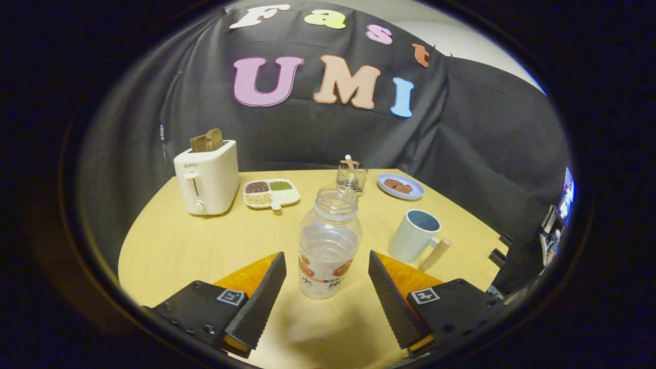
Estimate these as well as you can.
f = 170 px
Operator: Estimate the camera's range to the point at (276, 208). Measure in millimetres. Reply in plain English.
Robot: I'd say 387mm.
Operator: the depth at the point at (368, 179), in millimetres? Reply in plain English.
Robot: It's 704mm away.
Operator: In terms of distance to the camera, which is greater: the point at (415, 118) or the point at (403, 197)? Reply in plain English.
Robot: It's the point at (415, 118).
